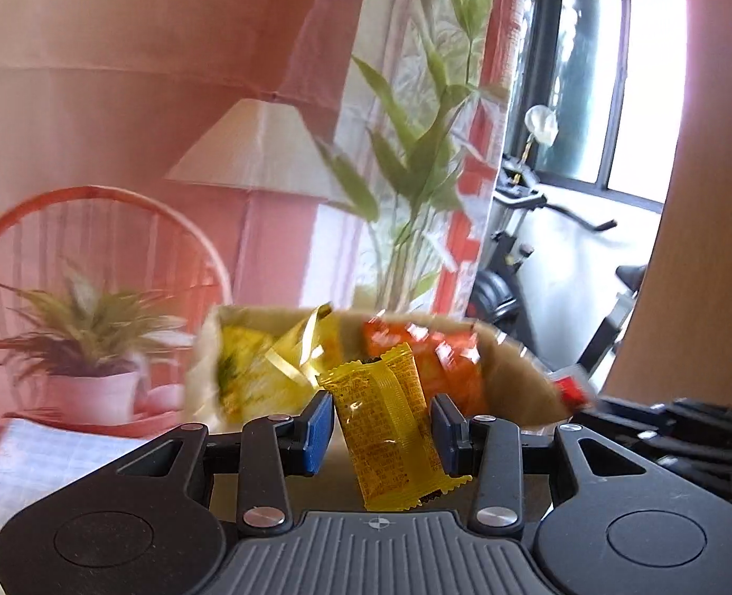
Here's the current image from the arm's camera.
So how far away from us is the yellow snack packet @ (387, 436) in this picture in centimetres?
13.8
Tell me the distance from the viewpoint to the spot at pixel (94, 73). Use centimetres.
31.8
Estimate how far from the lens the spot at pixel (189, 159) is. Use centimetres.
42.9
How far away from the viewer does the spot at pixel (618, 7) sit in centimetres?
119.3
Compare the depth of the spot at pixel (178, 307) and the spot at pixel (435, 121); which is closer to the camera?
spot at pixel (178, 307)
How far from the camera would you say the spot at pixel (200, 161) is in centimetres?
43.8
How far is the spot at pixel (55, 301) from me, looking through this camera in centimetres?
38.3
